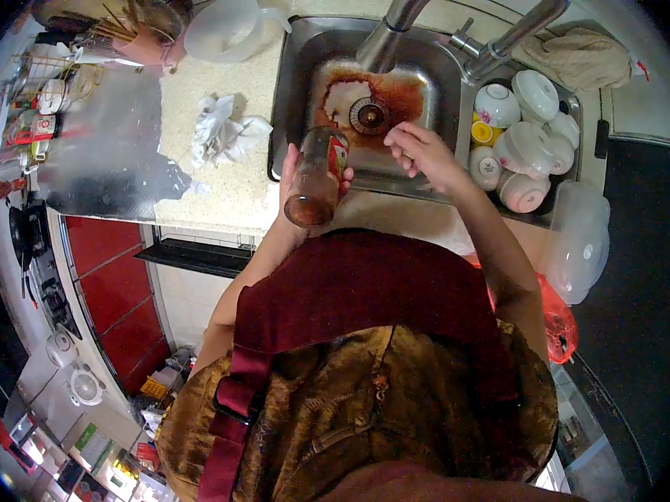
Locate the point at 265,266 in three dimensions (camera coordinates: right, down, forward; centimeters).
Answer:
(-10.1, 2.3, 36.0)

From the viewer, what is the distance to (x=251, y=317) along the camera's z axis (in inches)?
8.08

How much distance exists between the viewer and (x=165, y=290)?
144.8 cm

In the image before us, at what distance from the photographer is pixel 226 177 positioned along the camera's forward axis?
474 mm

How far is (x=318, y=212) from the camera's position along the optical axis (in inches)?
12.13

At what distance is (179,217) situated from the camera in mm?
509

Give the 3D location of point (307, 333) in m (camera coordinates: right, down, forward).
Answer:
(-0.022, 0.065, 0.195)

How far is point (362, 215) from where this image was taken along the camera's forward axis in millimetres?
489

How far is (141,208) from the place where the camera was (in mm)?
510

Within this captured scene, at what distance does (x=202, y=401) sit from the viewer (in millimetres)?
171

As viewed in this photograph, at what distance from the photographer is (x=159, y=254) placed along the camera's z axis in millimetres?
828

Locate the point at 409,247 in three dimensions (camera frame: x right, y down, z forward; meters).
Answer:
(0.094, -0.005, 0.316)
